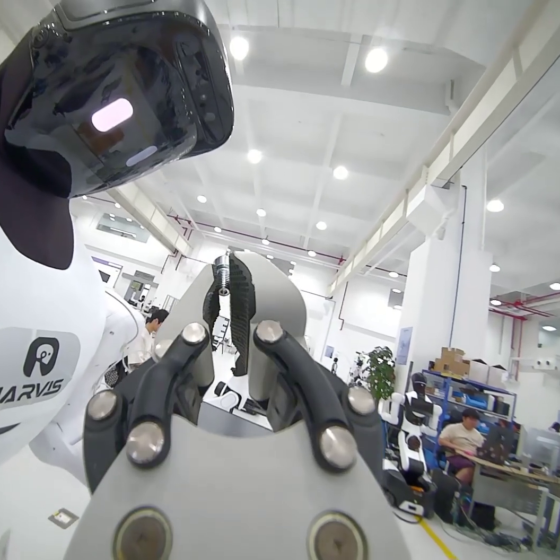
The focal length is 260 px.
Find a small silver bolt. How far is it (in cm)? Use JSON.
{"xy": [101, 407], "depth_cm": 6.8}
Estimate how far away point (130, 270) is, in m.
7.118
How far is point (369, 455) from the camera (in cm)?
6.0
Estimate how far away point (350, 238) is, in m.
7.207
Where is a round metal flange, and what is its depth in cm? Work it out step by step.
Pixel: (143, 533)
Edges: (115, 533), (172, 533)
Size in the image = 172 − 115 = 57 px
Actual size ≈ 1.0 cm
Depth = focal length × actual size ÷ size in the image = 260 × 1.0 ÷ 57 = 4.6 cm
